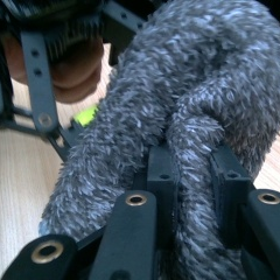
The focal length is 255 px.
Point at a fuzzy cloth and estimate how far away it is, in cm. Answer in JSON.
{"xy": [193, 117], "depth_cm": 8.6}
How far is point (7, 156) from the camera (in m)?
0.270
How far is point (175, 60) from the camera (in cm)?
8.6
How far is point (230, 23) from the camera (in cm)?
8.7
